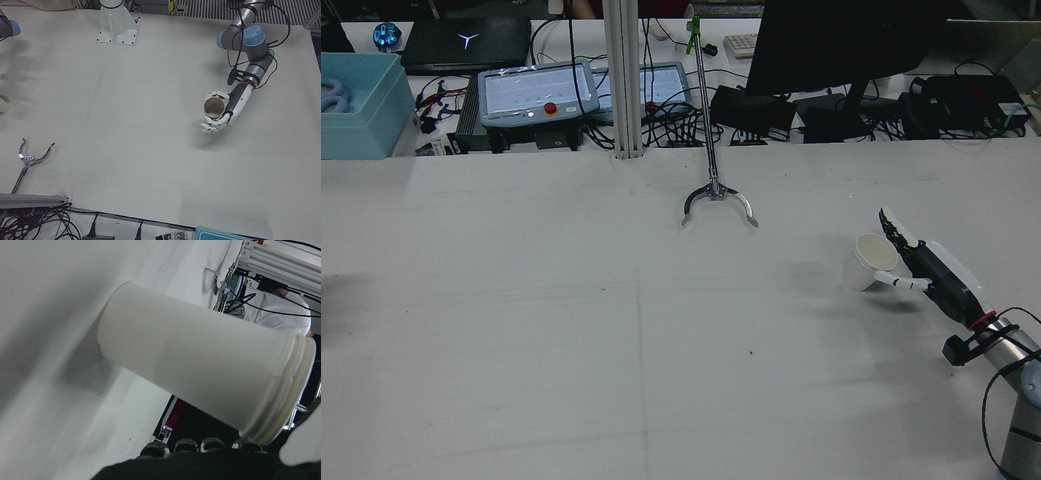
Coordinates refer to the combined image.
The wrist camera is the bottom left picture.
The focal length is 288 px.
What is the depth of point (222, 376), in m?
0.154
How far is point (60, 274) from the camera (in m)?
0.126
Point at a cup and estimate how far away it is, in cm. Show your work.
Pixel: (194, 364)
Edges: (101, 318), (299, 397)
Size in the image = √((299 - 101)² + (397 - 318)²) = 213 px
Actual size ≈ 12.3 cm
Distance from the camera = focal length × actual size / size in the image = 288 × 12.3 / 213 = 16.6 cm
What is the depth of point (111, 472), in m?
0.094
